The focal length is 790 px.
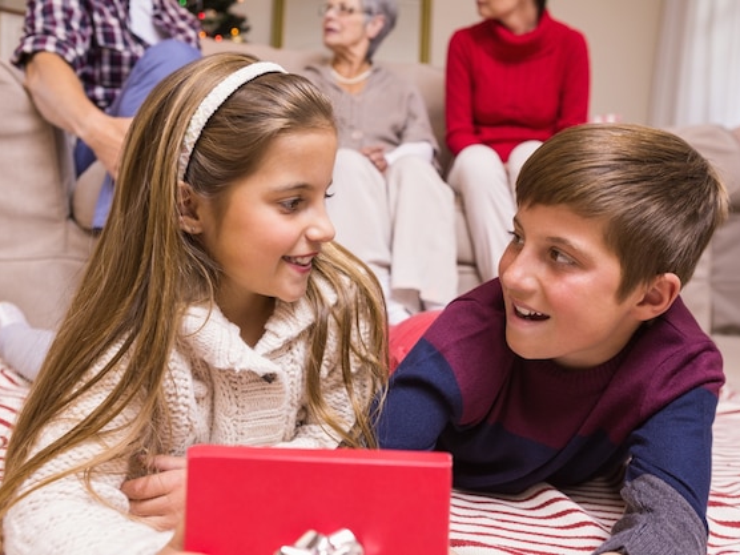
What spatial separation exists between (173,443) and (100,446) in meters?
0.10

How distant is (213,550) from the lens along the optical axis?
1.77 feet

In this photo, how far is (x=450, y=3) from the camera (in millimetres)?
3931

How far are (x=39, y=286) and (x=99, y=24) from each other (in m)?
0.57

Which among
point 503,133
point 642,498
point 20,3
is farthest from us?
point 20,3

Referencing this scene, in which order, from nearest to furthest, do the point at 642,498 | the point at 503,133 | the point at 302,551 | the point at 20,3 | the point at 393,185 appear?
the point at 302,551 → the point at 642,498 → the point at 393,185 → the point at 503,133 → the point at 20,3

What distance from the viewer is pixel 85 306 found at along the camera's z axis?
2.54 ft

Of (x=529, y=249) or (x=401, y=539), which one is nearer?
(x=401, y=539)

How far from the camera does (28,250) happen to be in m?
1.65

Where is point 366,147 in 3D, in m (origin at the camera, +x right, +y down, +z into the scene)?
(-0.01, -0.33, 1.97)

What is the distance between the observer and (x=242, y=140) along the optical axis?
0.76 m

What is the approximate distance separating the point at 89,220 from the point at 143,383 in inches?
40.6

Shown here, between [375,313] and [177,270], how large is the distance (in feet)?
0.78

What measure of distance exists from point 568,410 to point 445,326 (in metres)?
0.16

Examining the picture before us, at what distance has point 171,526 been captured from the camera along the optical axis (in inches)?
28.8

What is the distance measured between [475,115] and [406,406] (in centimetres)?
152

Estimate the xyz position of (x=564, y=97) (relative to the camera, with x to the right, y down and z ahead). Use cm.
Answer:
(55, -50, 219)

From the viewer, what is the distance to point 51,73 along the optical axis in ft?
5.05

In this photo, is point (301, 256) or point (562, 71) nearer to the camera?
point (301, 256)

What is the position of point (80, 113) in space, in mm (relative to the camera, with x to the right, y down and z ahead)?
(-544, -308, 1492)

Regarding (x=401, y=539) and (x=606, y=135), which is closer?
(x=401, y=539)

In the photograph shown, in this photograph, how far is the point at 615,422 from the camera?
32.8 inches

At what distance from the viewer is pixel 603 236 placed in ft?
2.47
